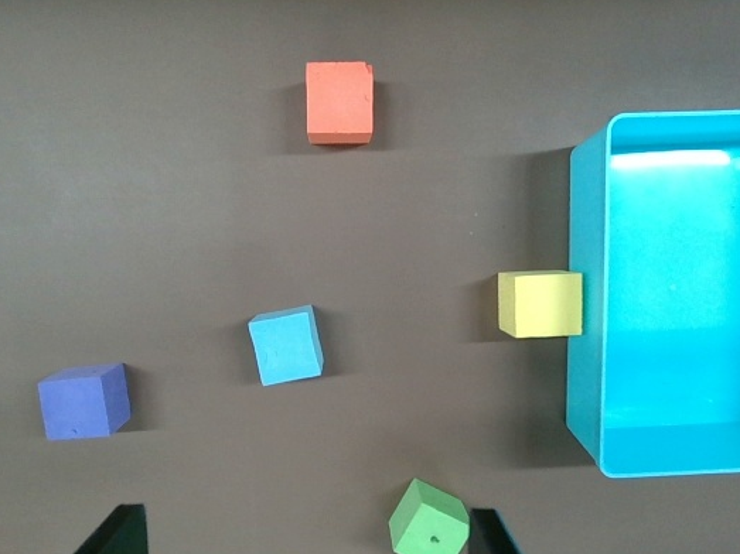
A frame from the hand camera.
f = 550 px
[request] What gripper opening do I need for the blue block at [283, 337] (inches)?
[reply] roughly 2.4 in
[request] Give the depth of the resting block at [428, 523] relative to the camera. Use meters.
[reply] The camera is 0.546 m from the resting block at [428, 523].
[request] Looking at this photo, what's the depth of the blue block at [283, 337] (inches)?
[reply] Its depth is about 20.4 in.
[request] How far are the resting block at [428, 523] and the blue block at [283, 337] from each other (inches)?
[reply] Estimated: 9.3 in.
